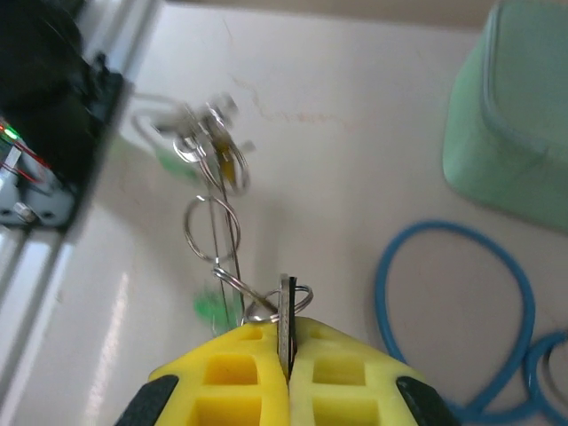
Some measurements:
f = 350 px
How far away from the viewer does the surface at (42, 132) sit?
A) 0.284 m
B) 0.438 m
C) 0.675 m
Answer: A) 0.284 m
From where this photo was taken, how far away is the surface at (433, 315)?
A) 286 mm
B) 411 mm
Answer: A) 286 mm
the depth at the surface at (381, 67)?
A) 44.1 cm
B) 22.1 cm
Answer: A) 44.1 cm
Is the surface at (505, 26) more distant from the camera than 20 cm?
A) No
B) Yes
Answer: B) Yes
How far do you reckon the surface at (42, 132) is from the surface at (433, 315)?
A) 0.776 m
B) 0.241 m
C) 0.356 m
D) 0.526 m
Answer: C) 0.356 m
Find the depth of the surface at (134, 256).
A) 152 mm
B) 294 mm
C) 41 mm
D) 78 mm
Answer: B) 294 mm
